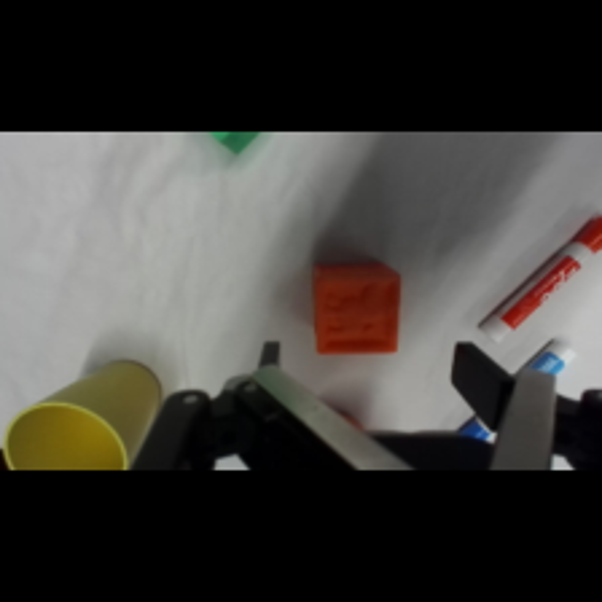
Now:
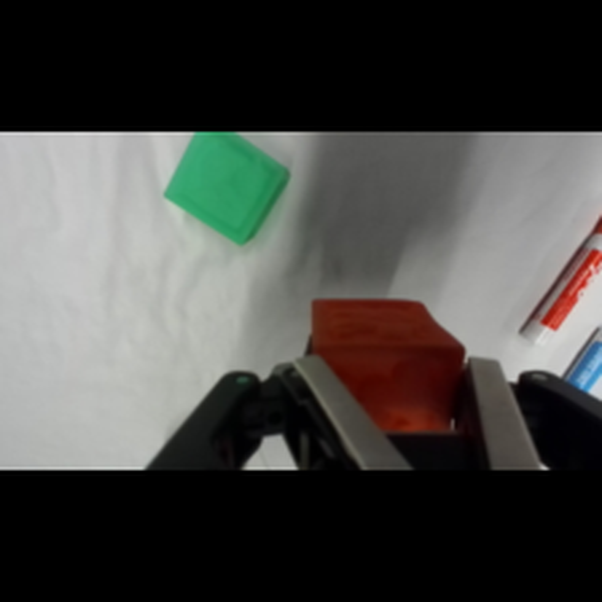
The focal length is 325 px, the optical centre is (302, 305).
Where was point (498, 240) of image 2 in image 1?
[481, 224]
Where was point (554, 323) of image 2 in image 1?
[514, 322]
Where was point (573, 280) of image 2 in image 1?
[541, 283]
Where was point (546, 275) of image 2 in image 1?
[518, 273]
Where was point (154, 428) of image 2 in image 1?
[82, 338]
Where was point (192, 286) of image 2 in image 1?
[159, 190]
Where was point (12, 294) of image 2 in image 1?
out of view
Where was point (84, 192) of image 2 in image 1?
out of view
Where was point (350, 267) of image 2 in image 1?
[329, 213]
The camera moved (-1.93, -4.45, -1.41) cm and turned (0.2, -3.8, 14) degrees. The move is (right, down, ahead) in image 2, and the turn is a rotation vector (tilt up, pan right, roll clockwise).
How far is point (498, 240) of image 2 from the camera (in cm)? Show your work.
In image 1: (481, 224)
Lens distortion: small
With the camera's turn undone = (481, 224) rotated by (-0.2, 3.8, -14) degrees = (484, 177)
Disparity in y = 177 - 240 = -63 px
Pixels from centre = 177 - 305 = -128 px
Depth = (focal length * move down - pixels from centre * move ahead) / disparity = (325 * (-4.45) - (-128) * (-1.41)) / (-63) = (-1446.25 - 180.48) / (-63) = -1626.73 / (-63) = 25.8 cm
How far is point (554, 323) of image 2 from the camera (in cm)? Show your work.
In image 1: (514, 322)
Lens distortion: small
With the camera's turn undone = (514, 322) rotated by (-0.2, 3.8, -14) degrees = (544, 267)
Disparity in y = 267 - 323 = -56 px
Pixels from centre = 267 - 305 = -38 px
Depth = (focal length * move down - pixels from centre * move ahead) / disparity = (325 * (-4.45) - (-38) * (-1.41)) / (-56) = (-1446.25 - 53.58) / (-56) = -1499.83 / (-56) = 26.8 cm
